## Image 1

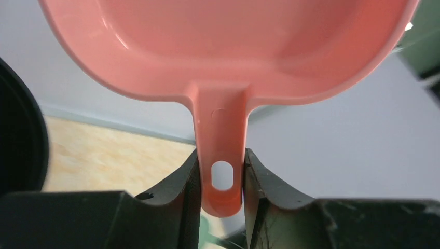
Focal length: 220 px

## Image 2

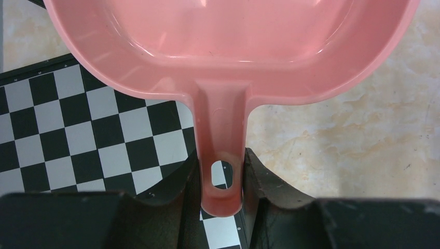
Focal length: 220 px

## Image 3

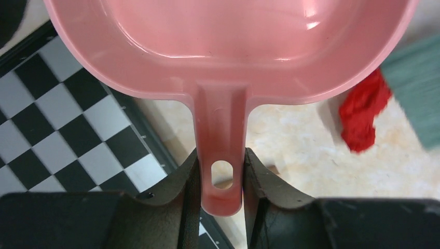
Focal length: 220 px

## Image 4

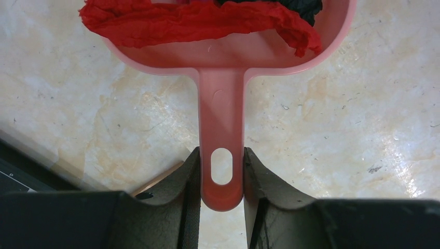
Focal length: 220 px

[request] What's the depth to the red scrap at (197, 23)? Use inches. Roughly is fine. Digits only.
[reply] 4
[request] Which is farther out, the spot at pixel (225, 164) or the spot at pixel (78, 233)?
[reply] spot at pixel (225, 164)
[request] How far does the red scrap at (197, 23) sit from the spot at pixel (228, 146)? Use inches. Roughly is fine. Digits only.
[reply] 3
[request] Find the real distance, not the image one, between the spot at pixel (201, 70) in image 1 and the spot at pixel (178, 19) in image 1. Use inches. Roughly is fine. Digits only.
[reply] 1
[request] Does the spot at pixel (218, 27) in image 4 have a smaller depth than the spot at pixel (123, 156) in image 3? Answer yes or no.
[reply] Yes.
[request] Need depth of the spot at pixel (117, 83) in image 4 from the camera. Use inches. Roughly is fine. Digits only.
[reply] 7
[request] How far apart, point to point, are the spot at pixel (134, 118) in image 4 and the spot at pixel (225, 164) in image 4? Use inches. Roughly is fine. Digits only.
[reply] 3
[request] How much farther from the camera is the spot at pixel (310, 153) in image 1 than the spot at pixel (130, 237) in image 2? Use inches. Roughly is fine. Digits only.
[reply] 35
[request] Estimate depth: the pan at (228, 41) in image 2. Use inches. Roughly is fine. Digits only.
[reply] 5
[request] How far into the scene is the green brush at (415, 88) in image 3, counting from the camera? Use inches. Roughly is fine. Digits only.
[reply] 9
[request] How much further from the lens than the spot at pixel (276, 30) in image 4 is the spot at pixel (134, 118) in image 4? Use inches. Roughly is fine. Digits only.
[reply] 3
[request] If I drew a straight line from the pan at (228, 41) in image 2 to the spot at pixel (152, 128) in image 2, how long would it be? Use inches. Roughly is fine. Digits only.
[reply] 7
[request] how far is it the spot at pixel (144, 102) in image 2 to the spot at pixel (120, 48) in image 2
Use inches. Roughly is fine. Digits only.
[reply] 6
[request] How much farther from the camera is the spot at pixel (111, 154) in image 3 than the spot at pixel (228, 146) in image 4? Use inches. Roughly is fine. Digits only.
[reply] 4
